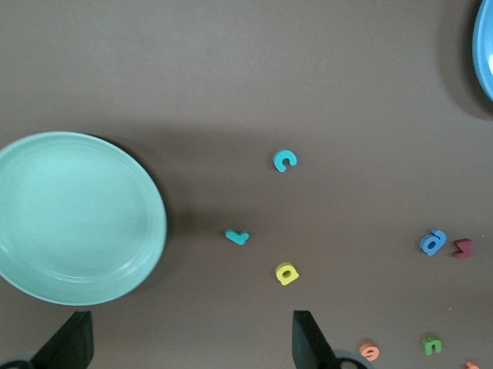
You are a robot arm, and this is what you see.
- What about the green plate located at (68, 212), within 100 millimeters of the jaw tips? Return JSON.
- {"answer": false}
